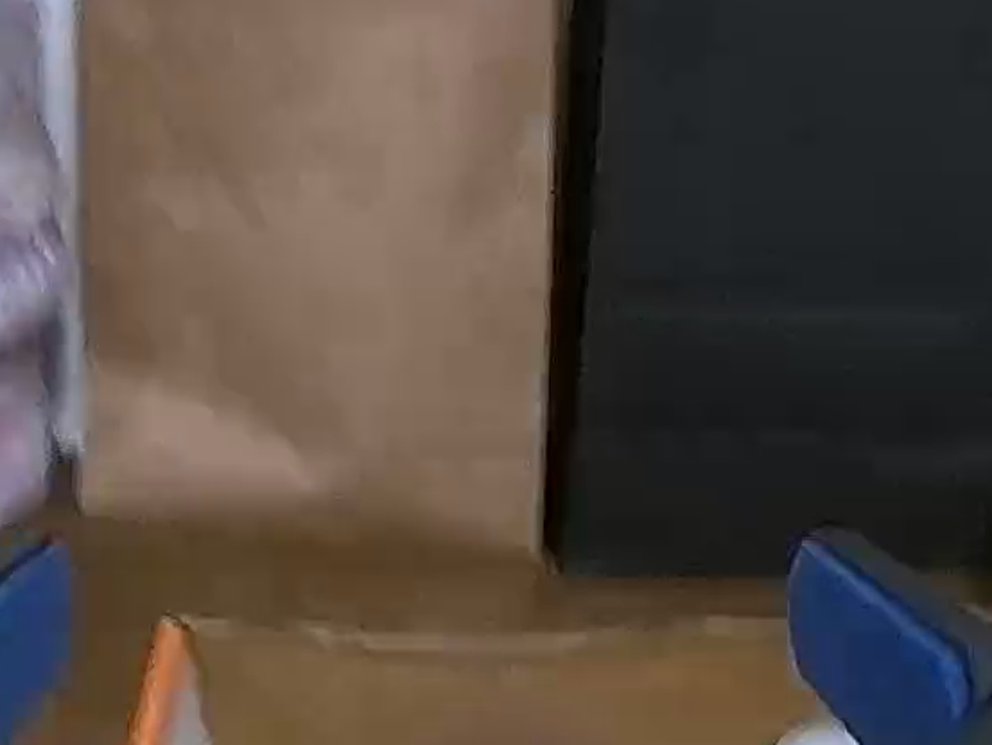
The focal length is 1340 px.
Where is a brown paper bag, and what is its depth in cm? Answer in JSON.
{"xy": [318, 113], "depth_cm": 55.5}
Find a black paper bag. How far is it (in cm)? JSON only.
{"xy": [876, 65], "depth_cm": 50.3}
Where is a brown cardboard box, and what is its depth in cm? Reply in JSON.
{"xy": [668, 720], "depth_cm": 41.8}
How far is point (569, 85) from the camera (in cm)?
54.6
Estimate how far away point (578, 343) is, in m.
0.54
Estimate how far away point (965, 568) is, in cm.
56.3
